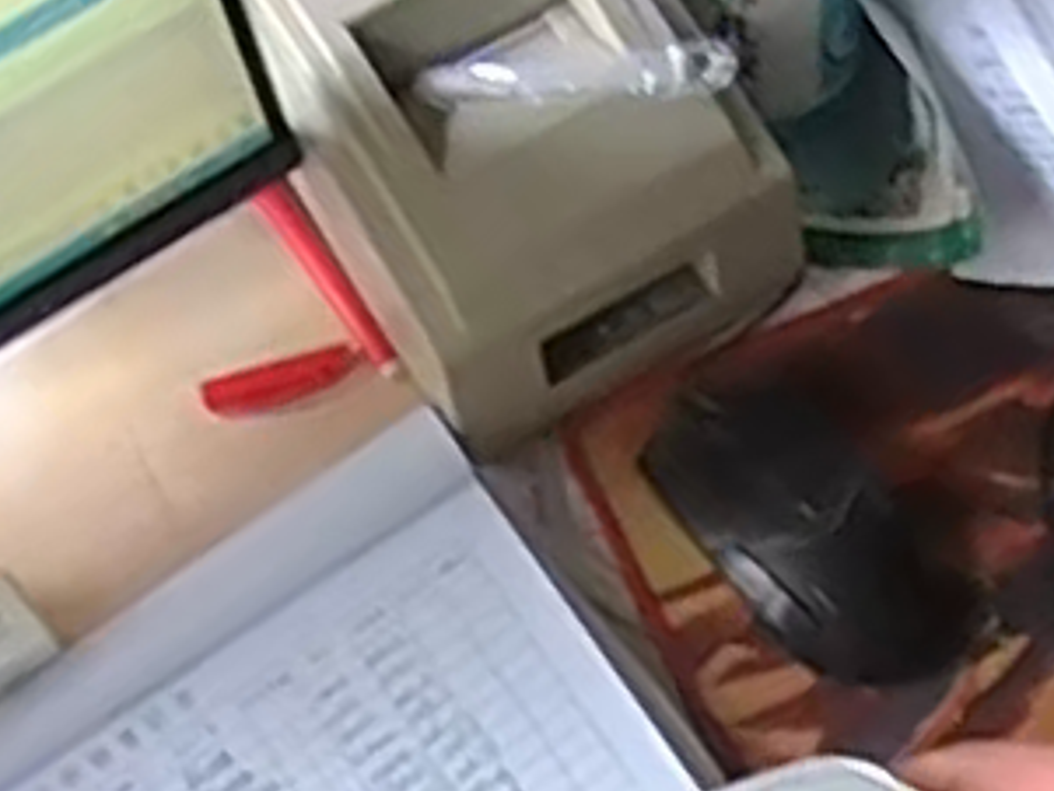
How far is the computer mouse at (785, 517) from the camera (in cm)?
64.9
